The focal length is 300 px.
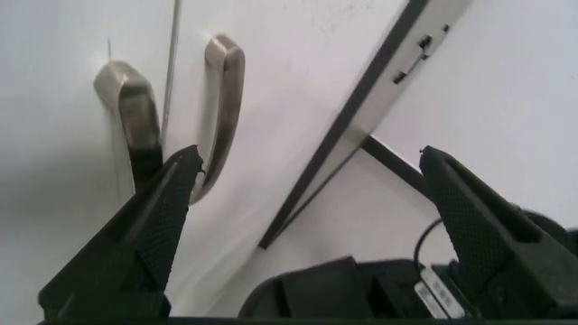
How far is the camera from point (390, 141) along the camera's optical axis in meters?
1.158

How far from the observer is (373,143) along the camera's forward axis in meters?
1.199

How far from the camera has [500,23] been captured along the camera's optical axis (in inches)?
32.38

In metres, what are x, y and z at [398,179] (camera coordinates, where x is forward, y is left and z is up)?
(1.267, -0.489, -0.056)

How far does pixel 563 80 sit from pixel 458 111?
0.267m

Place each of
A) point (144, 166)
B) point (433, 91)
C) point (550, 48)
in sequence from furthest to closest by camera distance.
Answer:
1. point (433, 91)
2. point (550, 48)
3. point (144, 166)

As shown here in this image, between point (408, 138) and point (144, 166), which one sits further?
point (408, 138)

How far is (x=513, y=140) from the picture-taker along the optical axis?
0.957 m

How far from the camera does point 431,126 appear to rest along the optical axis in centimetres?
105.7

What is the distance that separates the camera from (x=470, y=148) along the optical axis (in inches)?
40.69

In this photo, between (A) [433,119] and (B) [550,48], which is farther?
(A) [433,119]

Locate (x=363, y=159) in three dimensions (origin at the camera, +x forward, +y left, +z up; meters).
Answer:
(1.255, -0.332, 0.029)

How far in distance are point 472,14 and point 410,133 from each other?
0.418m

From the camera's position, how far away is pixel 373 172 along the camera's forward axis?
4.022ft

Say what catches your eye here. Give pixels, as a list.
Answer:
- door handle (221, 107)

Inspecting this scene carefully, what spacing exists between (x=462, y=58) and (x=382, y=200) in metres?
0.556

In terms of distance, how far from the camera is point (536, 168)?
3.133 ft

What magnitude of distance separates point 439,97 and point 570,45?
0.334m
